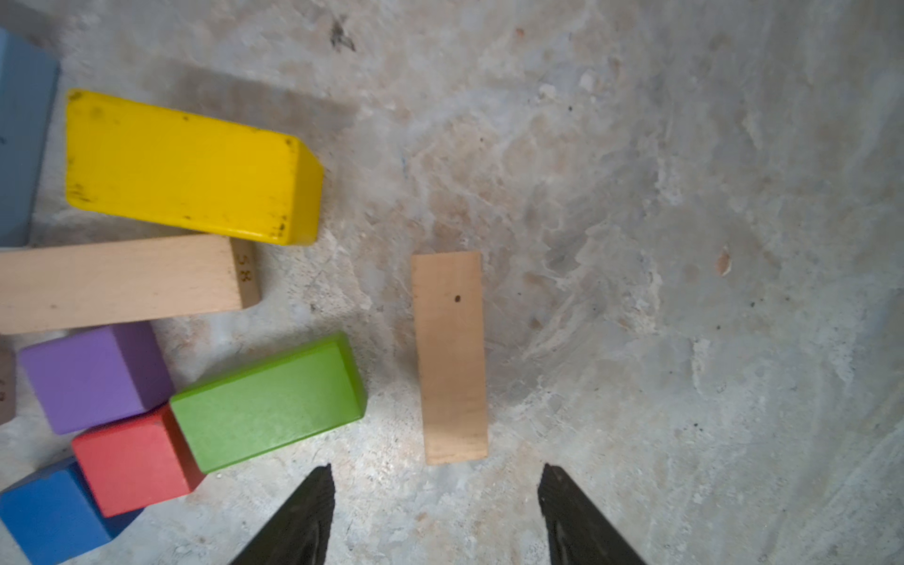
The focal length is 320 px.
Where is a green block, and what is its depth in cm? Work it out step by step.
Position in the image: (284, 399)
Endpoints: (256, 363), (285, 445)
Size in pixels = √((285 - 256)² + (445 - 363)²) = 87 px
Real size ≈ 2.9 cm
Depth = focal length × real size / size in pixels = 320 × 2.9 / 87 = 10.7 cm
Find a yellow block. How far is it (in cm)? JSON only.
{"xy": [161, 165], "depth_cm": 8.5}
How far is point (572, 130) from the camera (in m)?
0.123
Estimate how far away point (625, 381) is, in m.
0.141
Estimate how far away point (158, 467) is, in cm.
11.1
